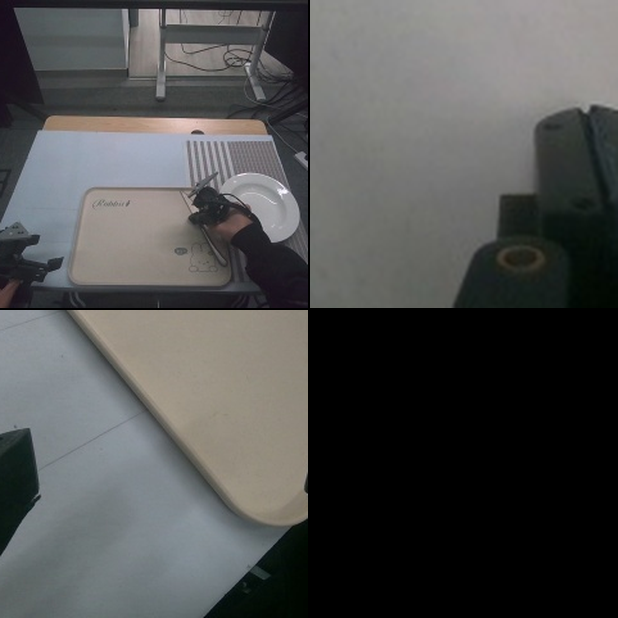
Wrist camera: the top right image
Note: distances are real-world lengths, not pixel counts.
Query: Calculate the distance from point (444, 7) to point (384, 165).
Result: 3.2 cm
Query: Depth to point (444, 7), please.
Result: 11.8 cm
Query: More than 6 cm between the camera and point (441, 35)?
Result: yes
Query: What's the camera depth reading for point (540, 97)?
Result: 11.3 cm
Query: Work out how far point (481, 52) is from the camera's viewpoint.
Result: 11.6 cm
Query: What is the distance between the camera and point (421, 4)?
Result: 11.8 cm
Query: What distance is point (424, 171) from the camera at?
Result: 11.6 cm
